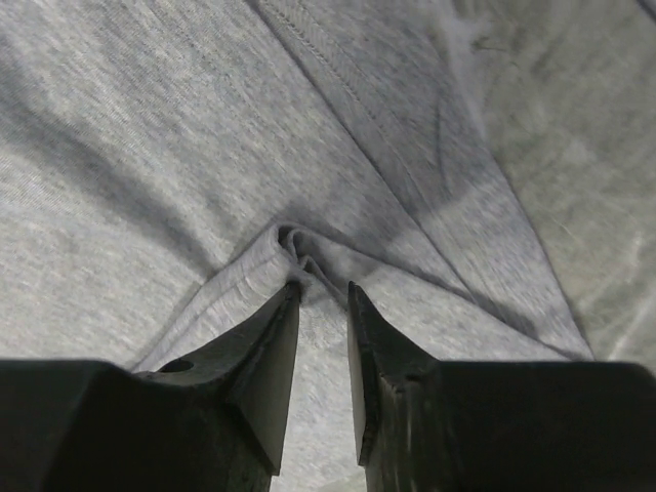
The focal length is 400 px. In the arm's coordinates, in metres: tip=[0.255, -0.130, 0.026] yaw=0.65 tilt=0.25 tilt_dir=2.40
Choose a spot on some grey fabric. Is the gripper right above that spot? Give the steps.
Grey fabric: pixel (203, 154)
Spot straight below the gripper: (323, 284)
Gap right in the image ≈ -0.039 m
Gap up in the image ≈ 0.049 m
Image right, in the arm's axes = (cos(yaw), sin(yaw)) = (cos(0.65), sin(0.65)) = (0.796, 0.605)
Image up, in the arm's axes = (-sin(yaw), cos(yaw)) = (-0.605, 0.796)
Move = gap right · image right + gap up · image up = -0.039 · (0.796, 0.605) + 0.049 · (-0.605, 0.796) = (-0.061, 0.015) m
Target = tip + move = (0.255, -0.130) + (-0.061, 0.015) = (0.194, -0.115) m
Distance to move = √((-0.061)² + 0.015²) = 0.063 m
Lined up (within 0.02 m)? 0.063 ≥ 0.02, so no
